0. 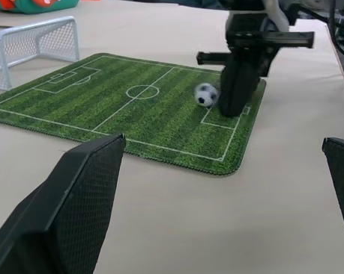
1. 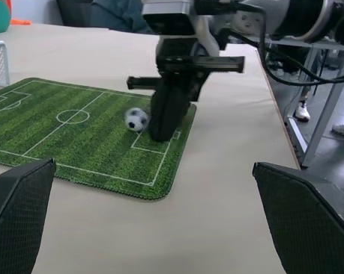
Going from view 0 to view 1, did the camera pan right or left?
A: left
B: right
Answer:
B
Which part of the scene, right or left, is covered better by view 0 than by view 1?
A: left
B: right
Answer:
A
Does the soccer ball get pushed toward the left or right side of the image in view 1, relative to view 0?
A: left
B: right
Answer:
A
